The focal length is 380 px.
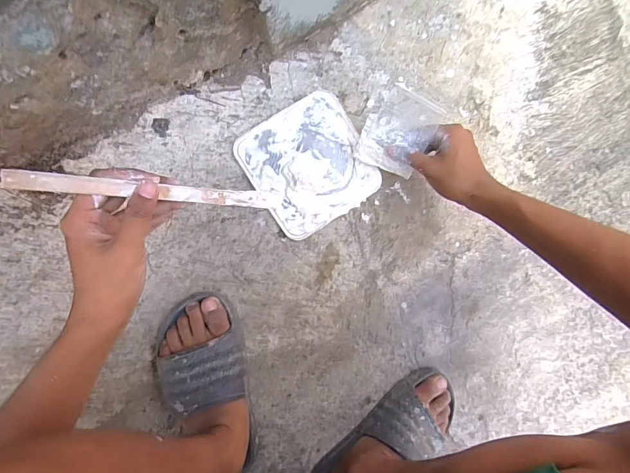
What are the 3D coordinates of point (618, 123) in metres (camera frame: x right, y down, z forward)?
(0.523, -0.196, 0.655)

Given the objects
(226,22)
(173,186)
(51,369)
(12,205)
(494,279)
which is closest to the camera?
(51,369)

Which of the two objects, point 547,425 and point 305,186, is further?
point 547,425

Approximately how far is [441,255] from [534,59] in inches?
13.84

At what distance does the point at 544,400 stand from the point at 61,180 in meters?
0.751

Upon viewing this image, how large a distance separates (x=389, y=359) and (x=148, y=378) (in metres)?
0.344

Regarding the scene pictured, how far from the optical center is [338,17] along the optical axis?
50.8 cm

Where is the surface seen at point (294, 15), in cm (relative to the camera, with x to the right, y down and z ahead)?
(-2.4, -25.4, 43.6)

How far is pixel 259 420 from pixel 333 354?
0.460ft

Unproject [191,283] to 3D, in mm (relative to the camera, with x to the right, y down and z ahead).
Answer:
(-166, 64, 510)

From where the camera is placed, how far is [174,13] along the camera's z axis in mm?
367

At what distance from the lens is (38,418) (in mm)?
285

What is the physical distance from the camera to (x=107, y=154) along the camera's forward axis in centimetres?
48.5

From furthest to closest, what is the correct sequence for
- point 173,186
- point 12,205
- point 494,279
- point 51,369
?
point 494,279 → point 12,205 → point 173,186 → point 51,369

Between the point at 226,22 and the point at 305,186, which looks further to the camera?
the point at 305,186

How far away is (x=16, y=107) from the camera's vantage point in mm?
387

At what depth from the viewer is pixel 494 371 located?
2.036 feet

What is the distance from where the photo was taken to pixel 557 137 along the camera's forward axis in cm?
62.7

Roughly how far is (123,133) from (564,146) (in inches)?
26.66

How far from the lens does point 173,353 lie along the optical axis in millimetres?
467

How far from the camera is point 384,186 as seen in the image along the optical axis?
54.4cm

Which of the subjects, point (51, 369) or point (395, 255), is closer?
point (51, 369)

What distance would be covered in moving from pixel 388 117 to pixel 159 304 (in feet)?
1.251
